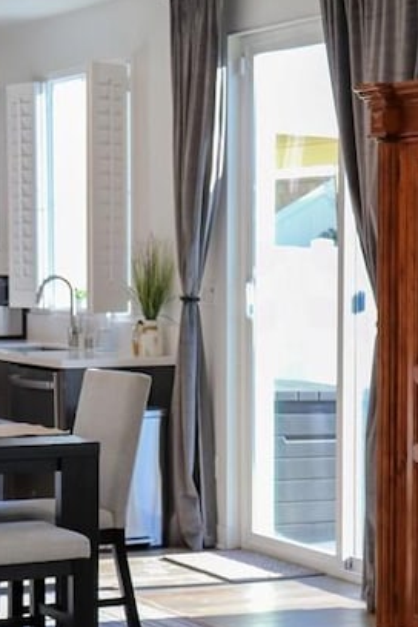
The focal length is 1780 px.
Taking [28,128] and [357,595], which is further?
[28,128]

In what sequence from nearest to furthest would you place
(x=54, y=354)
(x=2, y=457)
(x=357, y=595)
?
(x=2, y=457), (x=357, y=595), (x=54, y=354)

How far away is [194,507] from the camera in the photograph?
8213 mm

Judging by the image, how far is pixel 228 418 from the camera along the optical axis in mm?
8275

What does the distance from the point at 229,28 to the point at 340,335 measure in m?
1.63

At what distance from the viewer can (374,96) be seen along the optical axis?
5864mm

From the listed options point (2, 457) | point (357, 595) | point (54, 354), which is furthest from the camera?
point (54, 354)

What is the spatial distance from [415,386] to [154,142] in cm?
332

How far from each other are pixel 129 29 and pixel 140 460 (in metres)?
2.21

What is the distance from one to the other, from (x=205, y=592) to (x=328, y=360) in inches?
45.5

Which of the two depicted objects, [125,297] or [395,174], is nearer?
[395,174]

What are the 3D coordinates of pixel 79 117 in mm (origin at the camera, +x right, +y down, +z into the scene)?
(-698, -1053, 9784)

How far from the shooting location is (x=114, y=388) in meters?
6.35

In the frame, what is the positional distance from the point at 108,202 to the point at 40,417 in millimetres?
1276

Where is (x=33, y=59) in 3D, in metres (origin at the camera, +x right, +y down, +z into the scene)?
(-0.98, -1.42, 10.18)

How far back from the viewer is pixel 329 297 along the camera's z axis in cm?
757

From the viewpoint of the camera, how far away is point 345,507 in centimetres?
739

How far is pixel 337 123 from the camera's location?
7.19 meters

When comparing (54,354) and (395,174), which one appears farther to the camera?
(54,354)

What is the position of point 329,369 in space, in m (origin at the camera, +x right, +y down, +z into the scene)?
(0.51, 0.24, 7.57)

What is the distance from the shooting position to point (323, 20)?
7047 millimetres

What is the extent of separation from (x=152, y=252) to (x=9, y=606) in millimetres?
3064

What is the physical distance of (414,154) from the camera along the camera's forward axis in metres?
5.79
